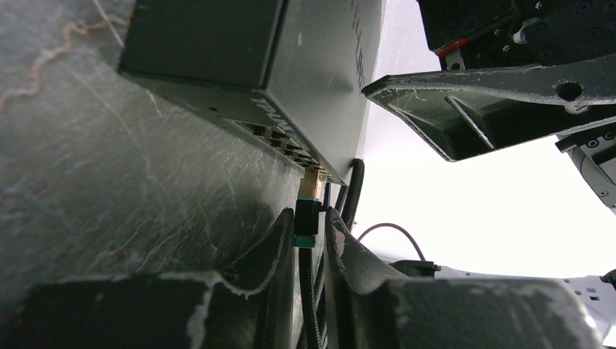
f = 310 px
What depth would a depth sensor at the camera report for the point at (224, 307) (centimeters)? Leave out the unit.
3.8
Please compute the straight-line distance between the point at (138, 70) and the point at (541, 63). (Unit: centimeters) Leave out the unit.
18.8
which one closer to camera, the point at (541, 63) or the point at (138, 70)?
point at (138, 70)
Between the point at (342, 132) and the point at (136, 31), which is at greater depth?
point at (342, 132)
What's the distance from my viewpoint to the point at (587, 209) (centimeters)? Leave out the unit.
62.7
